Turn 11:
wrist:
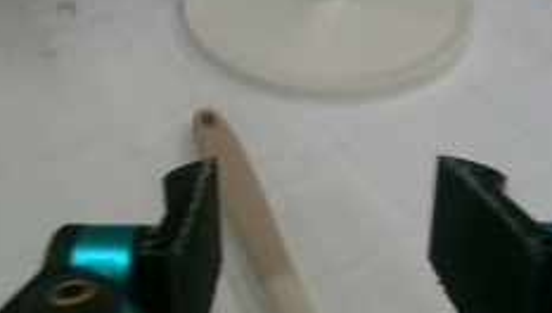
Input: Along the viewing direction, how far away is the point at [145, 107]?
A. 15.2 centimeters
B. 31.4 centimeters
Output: B
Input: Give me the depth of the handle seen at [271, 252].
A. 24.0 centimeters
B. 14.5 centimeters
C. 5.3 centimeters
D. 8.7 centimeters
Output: A
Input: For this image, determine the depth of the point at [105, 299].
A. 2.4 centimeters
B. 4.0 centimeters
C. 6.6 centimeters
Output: C
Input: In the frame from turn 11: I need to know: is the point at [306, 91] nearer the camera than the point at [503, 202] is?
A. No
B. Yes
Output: A
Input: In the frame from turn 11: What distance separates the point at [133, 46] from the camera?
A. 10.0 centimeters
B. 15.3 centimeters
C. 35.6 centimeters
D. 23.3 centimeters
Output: C
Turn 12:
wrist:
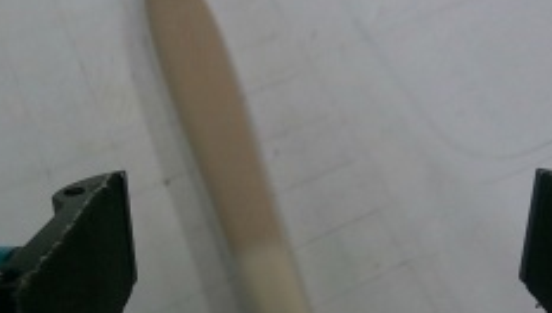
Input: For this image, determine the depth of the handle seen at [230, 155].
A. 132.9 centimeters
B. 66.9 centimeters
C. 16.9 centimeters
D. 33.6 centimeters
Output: C
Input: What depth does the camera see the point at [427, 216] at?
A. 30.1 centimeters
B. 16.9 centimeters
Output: B
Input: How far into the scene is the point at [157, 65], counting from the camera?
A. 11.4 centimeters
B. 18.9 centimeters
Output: B
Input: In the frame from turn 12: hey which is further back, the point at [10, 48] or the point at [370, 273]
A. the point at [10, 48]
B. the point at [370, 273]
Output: A
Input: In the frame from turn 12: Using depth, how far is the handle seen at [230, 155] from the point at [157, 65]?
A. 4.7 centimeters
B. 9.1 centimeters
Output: A
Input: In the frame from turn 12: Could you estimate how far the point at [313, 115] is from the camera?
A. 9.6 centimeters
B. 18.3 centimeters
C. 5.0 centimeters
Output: B
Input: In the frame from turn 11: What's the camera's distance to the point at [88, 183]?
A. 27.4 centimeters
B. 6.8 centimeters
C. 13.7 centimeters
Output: A
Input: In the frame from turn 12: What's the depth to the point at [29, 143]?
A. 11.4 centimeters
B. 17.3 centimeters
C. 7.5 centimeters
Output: B
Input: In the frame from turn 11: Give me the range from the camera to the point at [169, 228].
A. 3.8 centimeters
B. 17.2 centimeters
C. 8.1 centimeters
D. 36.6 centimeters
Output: C
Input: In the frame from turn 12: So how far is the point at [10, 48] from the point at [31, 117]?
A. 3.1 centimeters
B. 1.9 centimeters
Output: A
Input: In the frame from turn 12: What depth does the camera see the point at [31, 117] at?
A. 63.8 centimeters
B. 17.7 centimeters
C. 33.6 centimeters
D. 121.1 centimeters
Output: B
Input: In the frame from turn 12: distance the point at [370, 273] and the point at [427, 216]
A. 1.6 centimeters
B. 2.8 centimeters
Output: B
